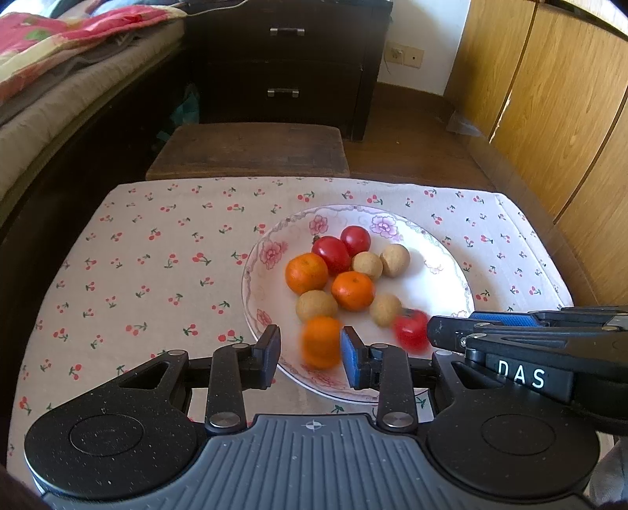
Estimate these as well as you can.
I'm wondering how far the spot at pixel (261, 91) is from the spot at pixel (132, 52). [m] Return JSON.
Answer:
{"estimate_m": 0.457}
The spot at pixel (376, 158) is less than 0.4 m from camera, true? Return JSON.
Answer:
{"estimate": false}
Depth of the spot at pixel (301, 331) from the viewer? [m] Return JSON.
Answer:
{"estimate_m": 0.217}
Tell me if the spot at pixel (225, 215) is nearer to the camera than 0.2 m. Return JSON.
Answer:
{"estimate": false}
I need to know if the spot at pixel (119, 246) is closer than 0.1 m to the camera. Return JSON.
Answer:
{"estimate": false}
